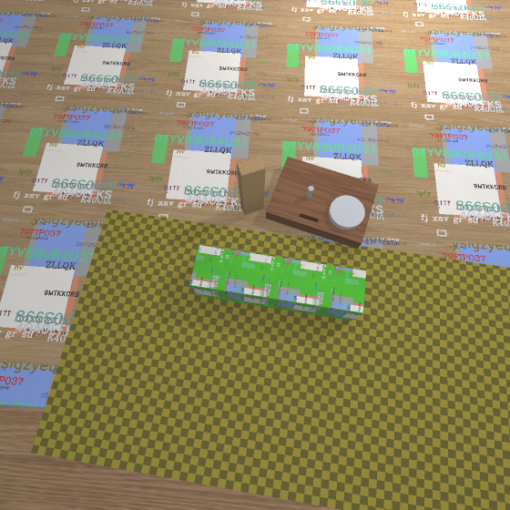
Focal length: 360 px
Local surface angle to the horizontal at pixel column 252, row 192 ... 90°
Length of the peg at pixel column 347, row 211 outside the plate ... 9 millimetres
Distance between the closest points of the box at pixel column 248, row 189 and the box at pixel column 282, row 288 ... 72 millimetres
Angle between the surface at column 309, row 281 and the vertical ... 90°
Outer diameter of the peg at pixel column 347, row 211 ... 46 millimetres
